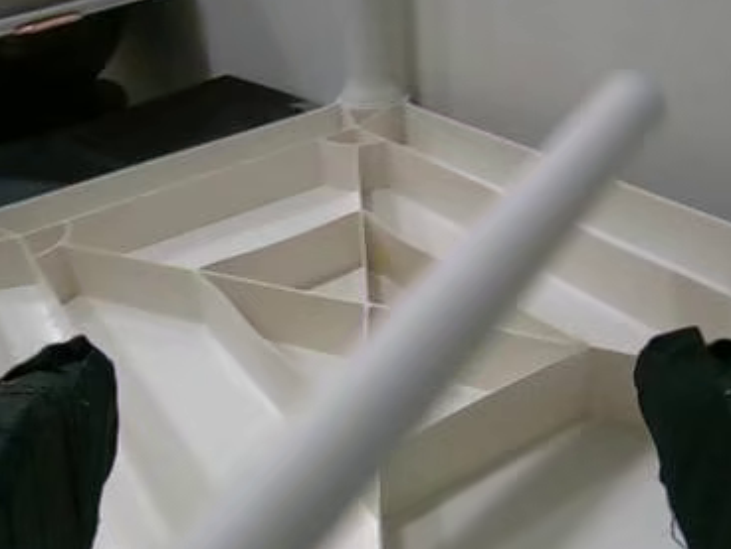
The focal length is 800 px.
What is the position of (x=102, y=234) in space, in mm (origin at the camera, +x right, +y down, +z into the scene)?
(-160, -24, 471)

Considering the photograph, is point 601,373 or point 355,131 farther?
point 355,131

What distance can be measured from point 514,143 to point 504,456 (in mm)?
262

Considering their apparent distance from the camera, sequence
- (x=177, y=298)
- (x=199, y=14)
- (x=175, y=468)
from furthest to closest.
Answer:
1. (x=199, y=14)
2. (x=177, y=298)
3. (x=175, y=468)

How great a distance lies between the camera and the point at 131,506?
27.2 centimetres

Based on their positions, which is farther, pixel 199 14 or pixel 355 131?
pixel 199 14

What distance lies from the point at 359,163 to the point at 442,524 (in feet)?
0.969

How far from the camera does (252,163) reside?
0.525m

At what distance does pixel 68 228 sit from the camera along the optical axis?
0.458 metres

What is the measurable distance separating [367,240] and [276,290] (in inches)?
3.18

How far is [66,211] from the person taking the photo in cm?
50.1

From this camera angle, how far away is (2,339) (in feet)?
1.224

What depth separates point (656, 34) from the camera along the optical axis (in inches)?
18.09

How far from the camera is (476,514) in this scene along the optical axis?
0.288 meters

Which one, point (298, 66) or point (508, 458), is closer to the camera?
point (508, 458)

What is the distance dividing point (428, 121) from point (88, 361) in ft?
1.641

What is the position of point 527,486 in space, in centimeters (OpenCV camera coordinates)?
(5.9, 7.8, 30.3)

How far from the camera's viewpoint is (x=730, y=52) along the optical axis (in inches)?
17.04

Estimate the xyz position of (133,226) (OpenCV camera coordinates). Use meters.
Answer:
(-0.144, -0.029, 0.482)

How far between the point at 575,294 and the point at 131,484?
0.745ft

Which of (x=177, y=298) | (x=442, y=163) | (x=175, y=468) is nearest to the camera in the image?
(x=175, y=468)

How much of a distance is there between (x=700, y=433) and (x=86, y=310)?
0.360 m

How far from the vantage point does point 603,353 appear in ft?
1.096
